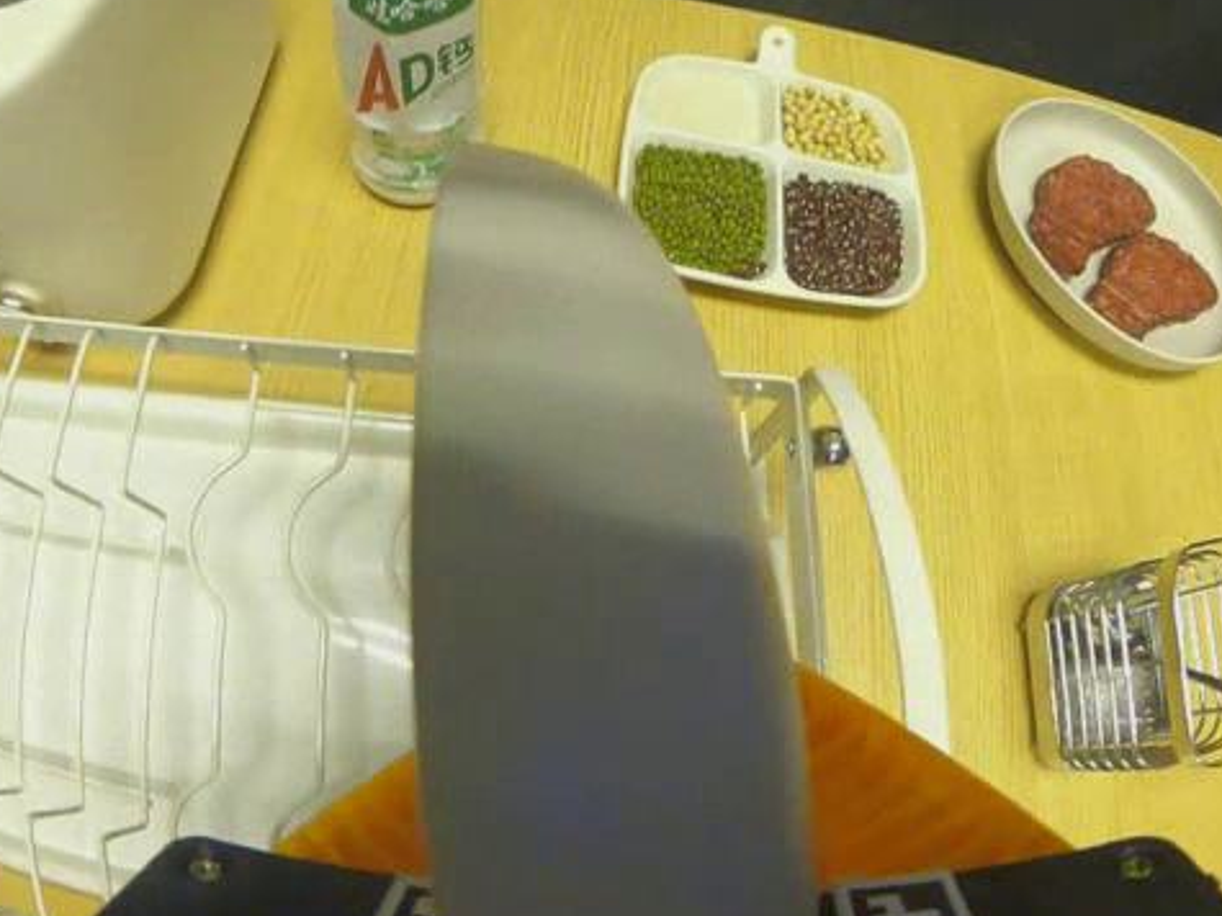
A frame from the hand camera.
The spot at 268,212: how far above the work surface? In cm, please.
Approximately 0.0 centimetres
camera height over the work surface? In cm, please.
Approximately 30.5 centimetres
